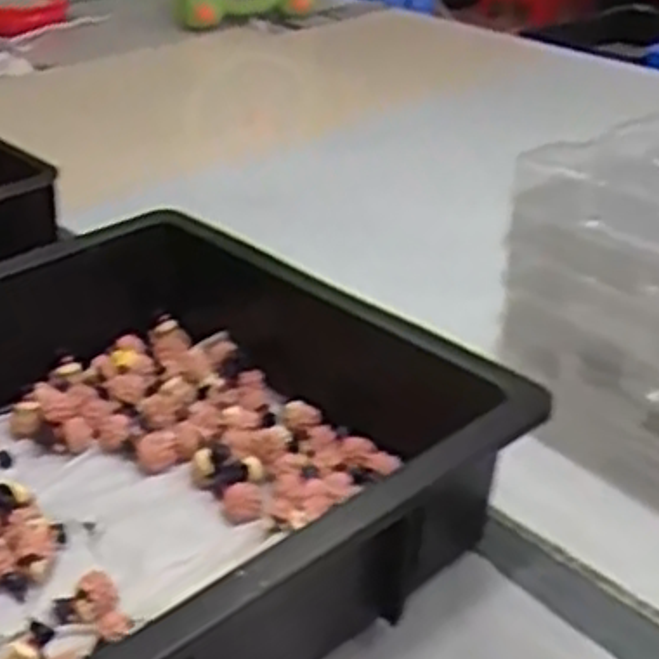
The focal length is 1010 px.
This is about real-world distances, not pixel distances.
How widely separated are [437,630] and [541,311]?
201 mm

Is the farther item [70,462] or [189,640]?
[70,462]

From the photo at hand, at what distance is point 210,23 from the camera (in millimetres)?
1622

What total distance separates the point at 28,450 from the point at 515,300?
304mm

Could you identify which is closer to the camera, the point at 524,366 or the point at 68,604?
the point at 68,604

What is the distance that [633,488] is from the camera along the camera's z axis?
0.590m

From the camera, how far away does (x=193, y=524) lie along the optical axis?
0.542m

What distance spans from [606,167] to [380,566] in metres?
0.307

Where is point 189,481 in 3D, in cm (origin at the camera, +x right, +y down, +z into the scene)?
(-7.9, 8.5, 56.8)

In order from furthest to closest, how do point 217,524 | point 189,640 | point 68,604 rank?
point 217,524 > point 68,604 > point 189,640

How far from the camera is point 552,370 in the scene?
60.1 centimetres

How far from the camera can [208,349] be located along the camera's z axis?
0.658 metres

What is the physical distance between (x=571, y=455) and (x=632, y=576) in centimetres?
9.8

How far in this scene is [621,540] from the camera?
0.555 m

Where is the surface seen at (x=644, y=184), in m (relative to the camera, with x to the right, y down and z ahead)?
(0.187, -0.086, 0.613)

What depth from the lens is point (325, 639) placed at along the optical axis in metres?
0.458

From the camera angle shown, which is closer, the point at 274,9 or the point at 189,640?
the point at 189,640

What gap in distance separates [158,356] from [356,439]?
0.149 meters

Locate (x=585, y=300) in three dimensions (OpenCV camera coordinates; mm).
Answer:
(140, -16, 565)

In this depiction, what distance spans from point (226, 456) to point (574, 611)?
0.635ft

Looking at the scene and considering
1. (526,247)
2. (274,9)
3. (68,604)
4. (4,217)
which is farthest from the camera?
(274,9)

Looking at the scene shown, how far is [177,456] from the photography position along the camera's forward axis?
58.1cm

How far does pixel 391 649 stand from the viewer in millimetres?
475
